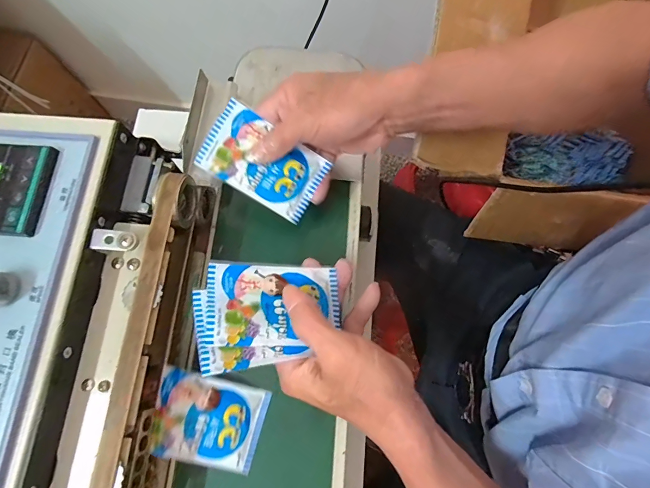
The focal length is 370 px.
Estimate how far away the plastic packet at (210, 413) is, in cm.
32.0
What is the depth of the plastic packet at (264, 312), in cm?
28.0
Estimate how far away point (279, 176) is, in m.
0.325
